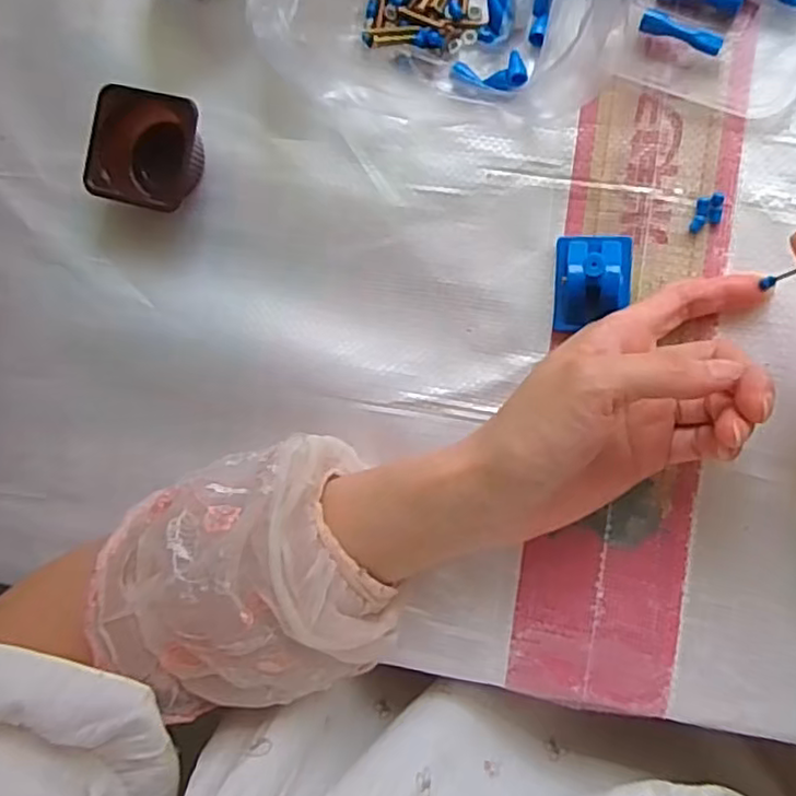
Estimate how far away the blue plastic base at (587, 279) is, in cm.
32.4
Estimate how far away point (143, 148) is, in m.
0.34
